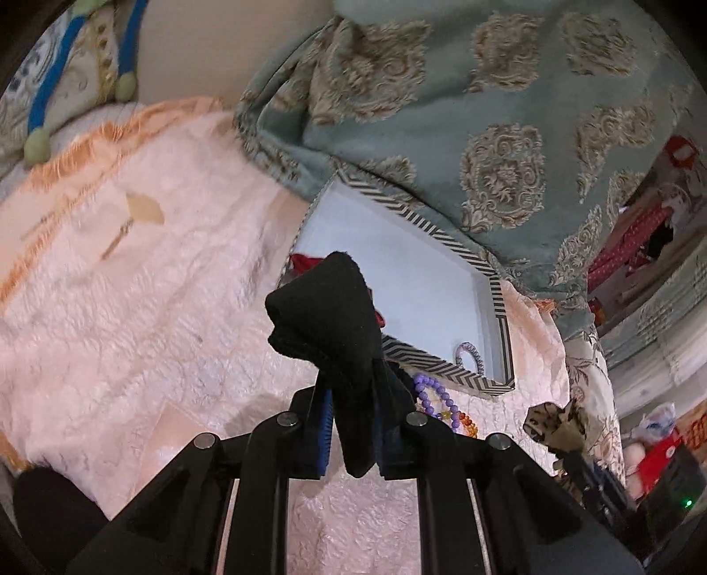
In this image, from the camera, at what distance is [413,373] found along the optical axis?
282mm

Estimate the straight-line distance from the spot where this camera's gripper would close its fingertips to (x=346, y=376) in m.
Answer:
0.03

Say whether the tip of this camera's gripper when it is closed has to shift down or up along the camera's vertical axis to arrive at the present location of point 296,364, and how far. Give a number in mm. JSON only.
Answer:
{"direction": "down", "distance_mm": 24}

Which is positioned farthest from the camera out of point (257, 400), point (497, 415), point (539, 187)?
point (539, 187)

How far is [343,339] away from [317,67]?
0.39 meters

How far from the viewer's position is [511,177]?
1.331ft

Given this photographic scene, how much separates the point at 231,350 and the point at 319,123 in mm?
340

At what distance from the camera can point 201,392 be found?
0.17 metres

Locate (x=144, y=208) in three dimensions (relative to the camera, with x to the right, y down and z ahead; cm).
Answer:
(-23.7, -10.0, 22.7)

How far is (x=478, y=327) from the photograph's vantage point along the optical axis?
1.269 feet

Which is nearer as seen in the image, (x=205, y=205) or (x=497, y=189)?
(x=205, y=205)

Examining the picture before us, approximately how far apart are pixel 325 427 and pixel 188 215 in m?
0.28

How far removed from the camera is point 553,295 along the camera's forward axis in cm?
54.7

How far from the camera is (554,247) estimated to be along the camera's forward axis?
473mm

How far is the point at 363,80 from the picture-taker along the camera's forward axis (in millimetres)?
324

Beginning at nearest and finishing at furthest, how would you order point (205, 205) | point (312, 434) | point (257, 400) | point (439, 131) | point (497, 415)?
1. point (312, 434)
2. point (257, 400)
3. point (205, 205)
4. point (497, 415)
5. point (439, 131)

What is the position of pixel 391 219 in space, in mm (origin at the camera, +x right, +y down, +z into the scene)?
(57, -118, 401)

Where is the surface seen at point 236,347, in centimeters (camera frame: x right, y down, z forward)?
(-9.4, 4.1, 20.0)

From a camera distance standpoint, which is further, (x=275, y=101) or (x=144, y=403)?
(x=275, y=101)

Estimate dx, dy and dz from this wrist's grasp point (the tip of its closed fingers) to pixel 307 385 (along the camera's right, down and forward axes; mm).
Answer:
(-39, 41, 89)

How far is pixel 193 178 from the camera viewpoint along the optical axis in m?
0.28

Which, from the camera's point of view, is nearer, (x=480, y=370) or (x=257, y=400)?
(x=257, y=400)

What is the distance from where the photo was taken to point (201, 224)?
0.834 feet

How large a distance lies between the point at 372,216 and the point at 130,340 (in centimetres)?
34.4

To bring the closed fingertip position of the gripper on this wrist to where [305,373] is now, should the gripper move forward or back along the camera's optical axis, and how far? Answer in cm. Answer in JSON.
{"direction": "forward", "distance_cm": 9.4}

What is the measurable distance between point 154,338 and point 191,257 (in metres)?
0.10

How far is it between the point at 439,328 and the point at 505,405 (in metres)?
0.16
